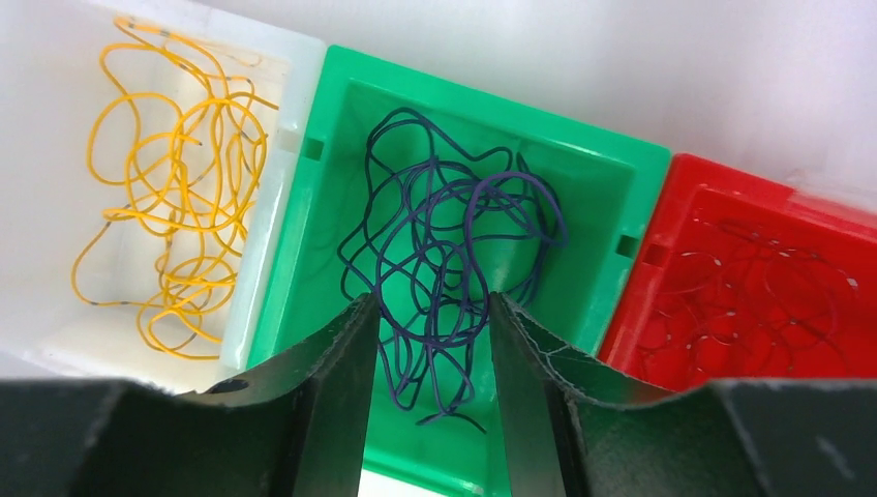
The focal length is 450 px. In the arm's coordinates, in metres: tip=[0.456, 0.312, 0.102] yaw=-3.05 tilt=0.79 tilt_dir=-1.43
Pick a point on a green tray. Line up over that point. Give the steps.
Green tray: pixel (604, 168)
Where the gripper would land: (440, 268)
Error right in the image ≈ 0.059 m
Error up in the image ≈ 0.045 m
Image right, in the arm's axes = (cos(yaw), sin(yaw)) = (cos(-3.05), sin(-3.05)) = (-0.996, -0.091)
Image up, in the arm's axes = (-sin(yaw), cos(yaw)) = (0.091, -0.996)
Move = error right · image right + error up · image up = 0.059 · (-0.996, -0.091) + 0.045 · (0.091, -0.996) = (-0.055, -0.050) m
New position = tip + move = (0.456, 0.312) + (-0.055, -0.050) = (0.401, 0.262) m
Length of the move = √((-0.055)² + (-0.050)²) = 0.074 m
Lined up to begin with (within 0.02 m)? 0.074 ≥ 0.02, so no
